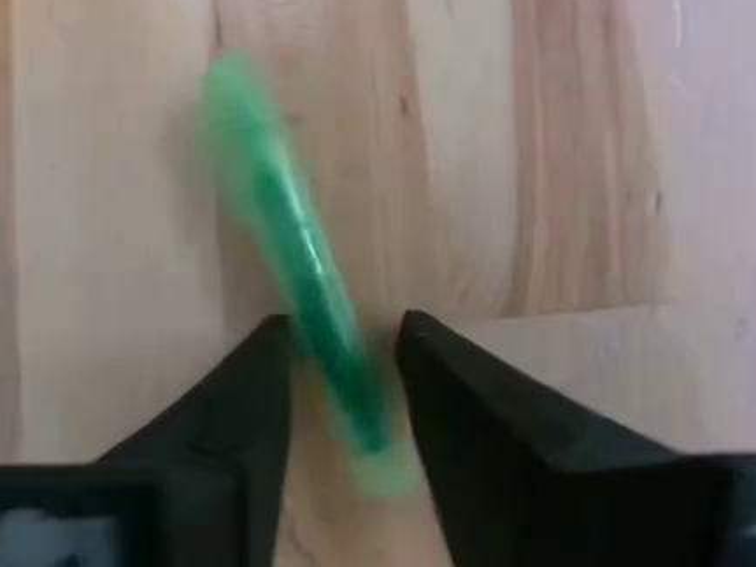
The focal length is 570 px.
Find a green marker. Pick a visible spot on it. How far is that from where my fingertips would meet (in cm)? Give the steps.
Where the fingertips would meet: pixel (358, 345), depth ≈ 10.9 cm
Green marker: pixel (274, 199), depth ≈ 10.4 cm
Forward = object depth - fingertip depth = 10.4 - 10.9 = -0.5 cm
Right of the fingertips ≈ -1.6 cm
Down from the fingertips ≈ -2.7 cm
Straight-line distance = √(forward² + right² + down²) = √((-0.5)² + (-1.6)² + (-2.7)²) = 3.2 cm
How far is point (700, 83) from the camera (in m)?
0.101
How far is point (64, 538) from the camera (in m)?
0.036
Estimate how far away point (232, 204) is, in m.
0.106
